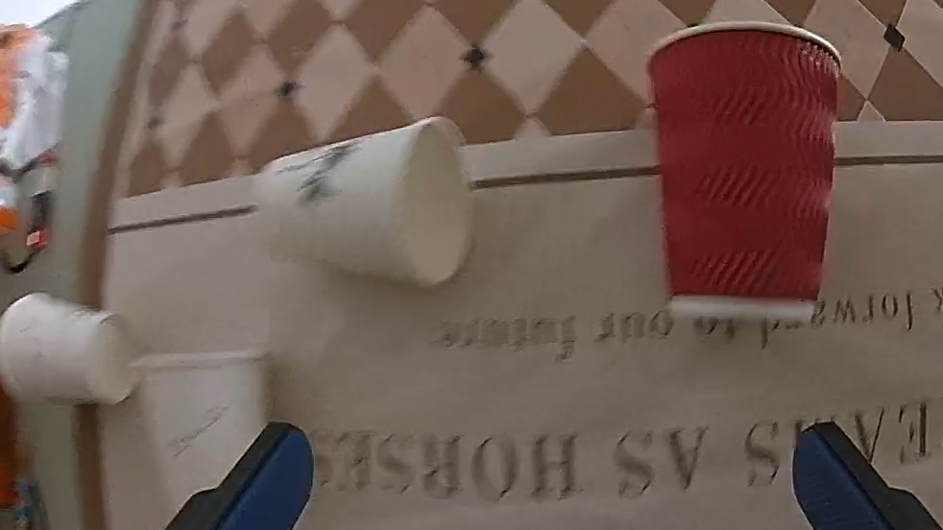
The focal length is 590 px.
Q: If motion from the red ribbed paper cup at (745, 171)'s position to the white paper cup at (374, 204)'s position continued one more equal step, would it end up to the left or right of the white paper cup at (374, 204)?
A: left
Q: Measuring x from the photo's centre, increasing to the right, is the red ribbed paper cup at (745, 171)'s horizontal error positive or negative?
A: positive
